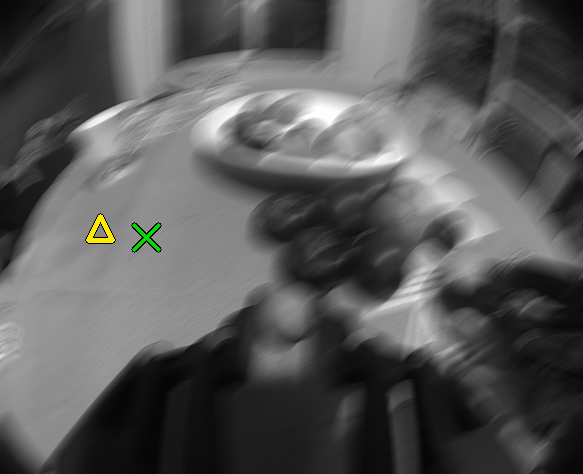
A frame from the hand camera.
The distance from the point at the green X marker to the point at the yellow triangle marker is 65 millimetres.
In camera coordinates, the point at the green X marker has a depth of 156 millimetres.
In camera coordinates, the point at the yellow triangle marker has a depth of 157 millimetres.
